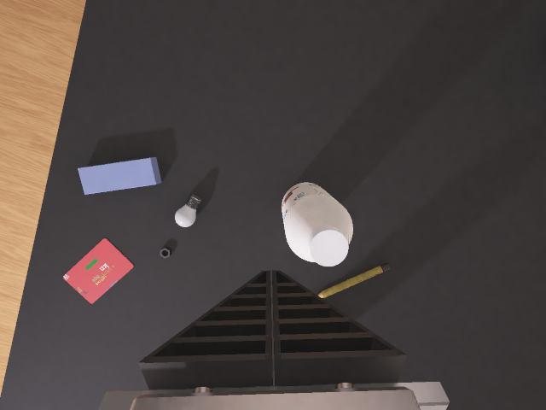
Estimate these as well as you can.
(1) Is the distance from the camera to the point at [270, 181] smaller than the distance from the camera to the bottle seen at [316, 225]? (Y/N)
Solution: N
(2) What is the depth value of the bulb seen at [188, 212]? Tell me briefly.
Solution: It's about 14.4 inches away.
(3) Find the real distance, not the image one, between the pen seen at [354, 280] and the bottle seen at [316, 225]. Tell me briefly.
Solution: Best guess: 7.4 inches.
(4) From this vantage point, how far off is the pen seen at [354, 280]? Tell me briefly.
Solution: The pen seen at [354, 280] sits about 15.7 inches away.
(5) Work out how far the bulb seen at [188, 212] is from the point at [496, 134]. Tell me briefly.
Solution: Around 15.6 inches.
